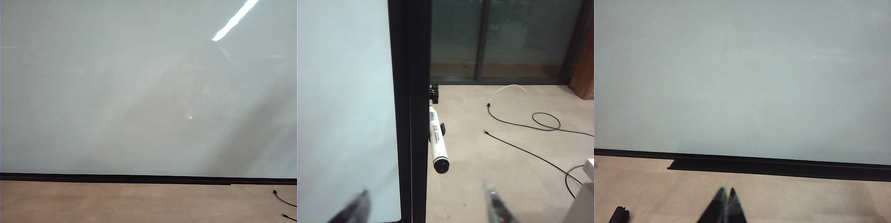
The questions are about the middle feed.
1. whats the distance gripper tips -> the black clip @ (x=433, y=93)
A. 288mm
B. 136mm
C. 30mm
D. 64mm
B
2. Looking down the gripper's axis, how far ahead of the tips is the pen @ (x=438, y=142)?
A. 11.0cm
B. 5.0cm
A
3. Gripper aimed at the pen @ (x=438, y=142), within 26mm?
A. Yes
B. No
B
